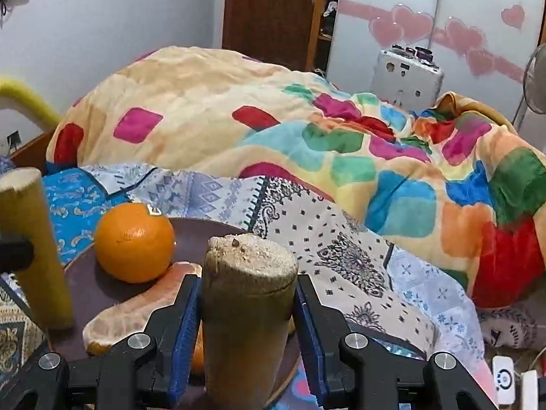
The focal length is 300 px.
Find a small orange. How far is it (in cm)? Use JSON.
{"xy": [134, 236], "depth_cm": 21.3}
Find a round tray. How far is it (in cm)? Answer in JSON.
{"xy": [96, 292], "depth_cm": 22.2}
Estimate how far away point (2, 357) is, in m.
0.162
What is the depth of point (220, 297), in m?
0.097
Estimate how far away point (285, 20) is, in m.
2.144
